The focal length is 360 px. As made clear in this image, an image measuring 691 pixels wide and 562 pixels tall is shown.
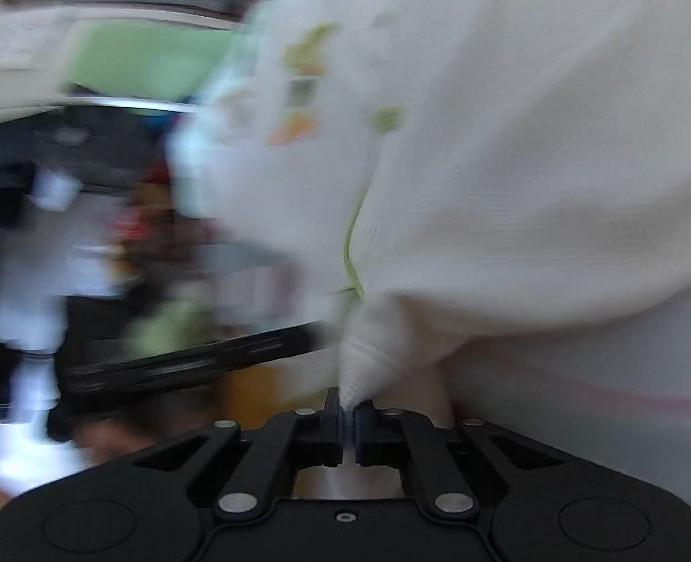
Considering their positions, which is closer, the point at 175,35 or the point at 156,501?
the point at 156,501

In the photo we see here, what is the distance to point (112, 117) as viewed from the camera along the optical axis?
82.5 centimetres

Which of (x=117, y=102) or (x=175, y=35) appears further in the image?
(x=175, y=35)

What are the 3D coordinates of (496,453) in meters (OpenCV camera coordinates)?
(0.034, 0.038, 0.071)

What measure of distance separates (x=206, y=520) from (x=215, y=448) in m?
0.025

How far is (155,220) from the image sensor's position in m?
0.760

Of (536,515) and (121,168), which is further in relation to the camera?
(121,168)

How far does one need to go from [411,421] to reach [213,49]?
131.9 centimetres

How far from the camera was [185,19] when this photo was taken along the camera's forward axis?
0.971m

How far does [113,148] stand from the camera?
0.825 metres

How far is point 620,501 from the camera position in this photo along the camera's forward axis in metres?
0.045

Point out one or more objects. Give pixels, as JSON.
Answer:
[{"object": "cardigan", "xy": [498, 169]}]

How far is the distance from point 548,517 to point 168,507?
67mm

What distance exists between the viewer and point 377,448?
0.295ft

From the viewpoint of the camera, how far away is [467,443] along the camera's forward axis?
0.081 metres

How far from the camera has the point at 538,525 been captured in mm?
45

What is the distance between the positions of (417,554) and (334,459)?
0.050m

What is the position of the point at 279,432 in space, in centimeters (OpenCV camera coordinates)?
(-1.6, 3.7, 8.5)
